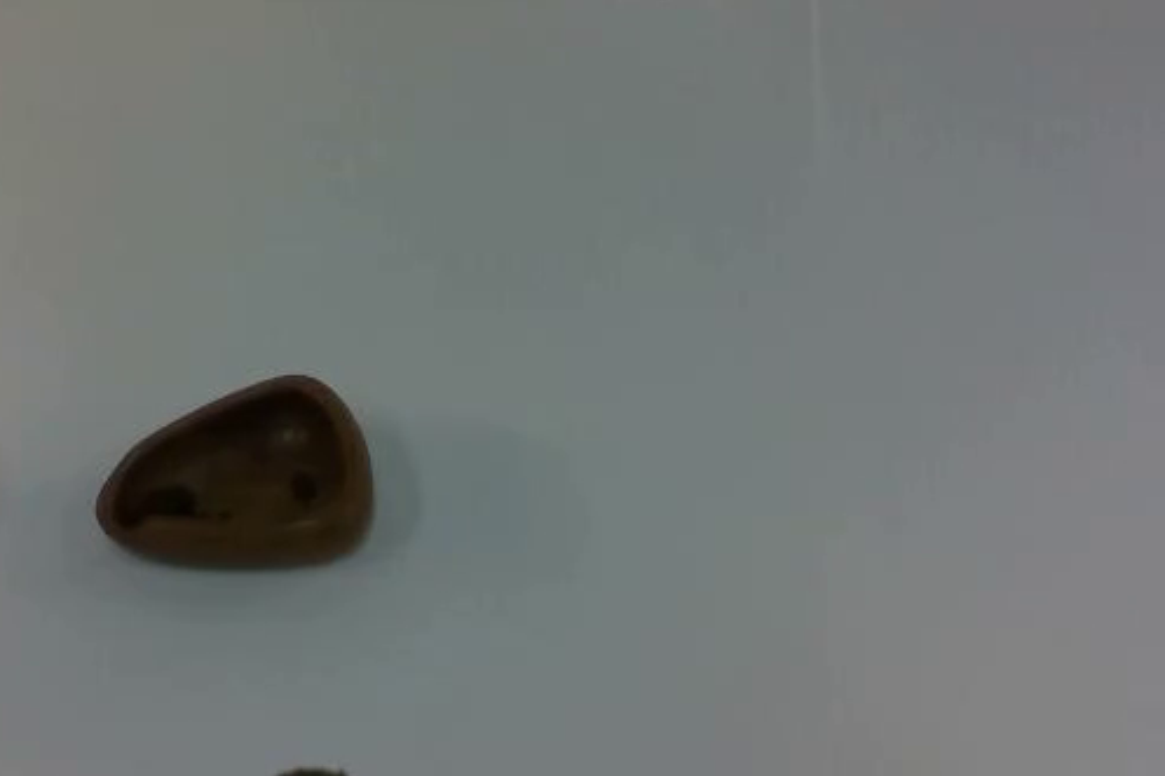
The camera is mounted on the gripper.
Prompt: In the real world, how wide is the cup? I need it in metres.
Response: ~0.090 meters.

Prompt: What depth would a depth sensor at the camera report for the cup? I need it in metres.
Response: ~0.508 meters.

